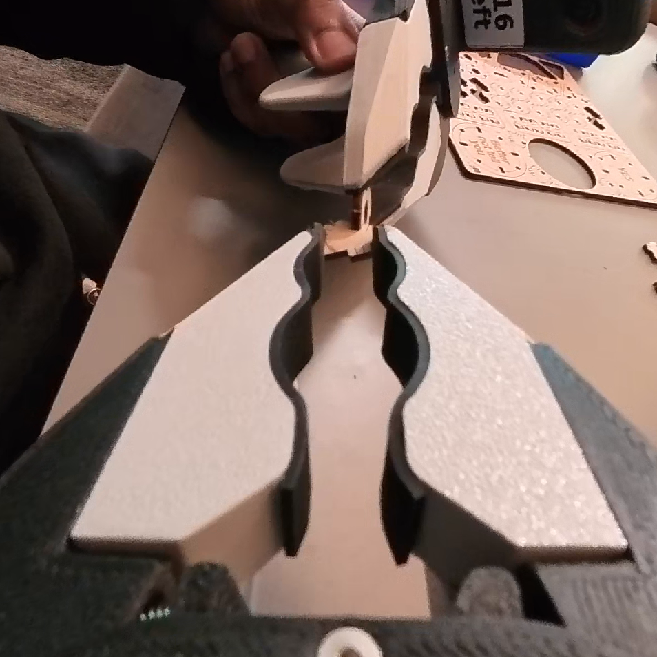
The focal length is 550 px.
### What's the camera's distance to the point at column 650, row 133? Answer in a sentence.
In this image, the depth of the point at column 650, row 133 is roughly 462mm.

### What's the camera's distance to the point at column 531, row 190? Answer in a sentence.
In this image, the depth of the point at column 531, row 190 is roughly 338mm.

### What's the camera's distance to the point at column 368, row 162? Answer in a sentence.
In this image, the depth of the point at column 368, row 162 is roughly 156mm.

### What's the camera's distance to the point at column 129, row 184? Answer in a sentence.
In this image, the depth of the point at column 129, row 184 is roughly 330mm.

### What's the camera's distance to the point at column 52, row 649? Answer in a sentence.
In this image, the depth of the point at column 52, row 649 is roughly 58mm.

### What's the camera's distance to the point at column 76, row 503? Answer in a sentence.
In this image, the depth of the point at column 76, row 503 is roughly 71mm.

